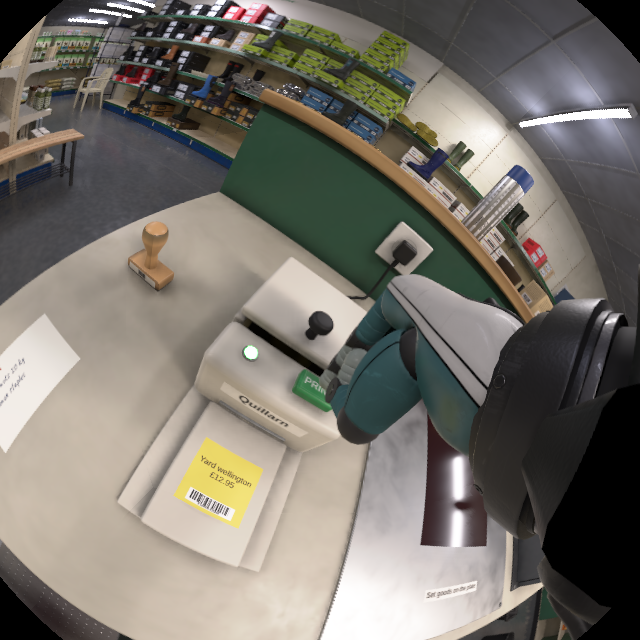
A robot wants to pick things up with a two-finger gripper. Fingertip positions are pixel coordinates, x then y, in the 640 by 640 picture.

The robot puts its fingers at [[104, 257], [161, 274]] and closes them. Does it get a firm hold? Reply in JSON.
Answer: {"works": false, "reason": "misses"}

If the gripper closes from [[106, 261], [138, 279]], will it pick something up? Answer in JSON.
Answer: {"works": false, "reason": "misses"}

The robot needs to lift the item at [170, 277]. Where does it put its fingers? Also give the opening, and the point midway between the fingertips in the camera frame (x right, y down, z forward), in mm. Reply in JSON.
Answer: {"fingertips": [[136, 234], [171, 261]], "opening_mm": 62, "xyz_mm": [-186, -81, 224]}

